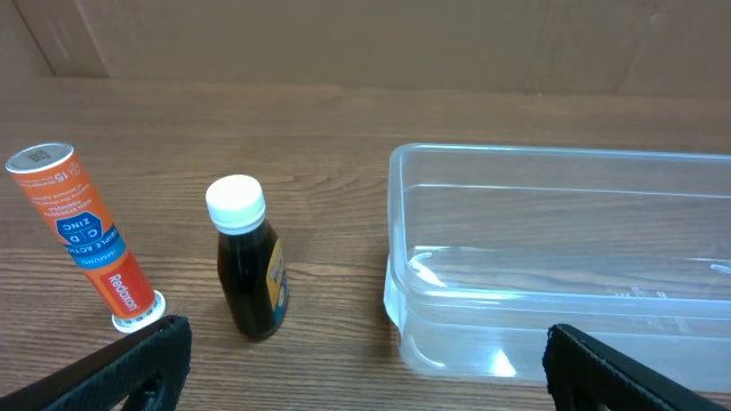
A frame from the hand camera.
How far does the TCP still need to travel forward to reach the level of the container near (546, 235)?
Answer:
~19.7 centimeters
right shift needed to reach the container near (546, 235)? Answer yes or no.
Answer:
yes
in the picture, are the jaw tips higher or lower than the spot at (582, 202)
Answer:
lower
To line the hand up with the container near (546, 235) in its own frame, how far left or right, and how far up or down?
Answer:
right: 15.0 centimeters, then down: 8.6 centimeters
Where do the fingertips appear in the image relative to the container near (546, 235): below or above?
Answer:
below
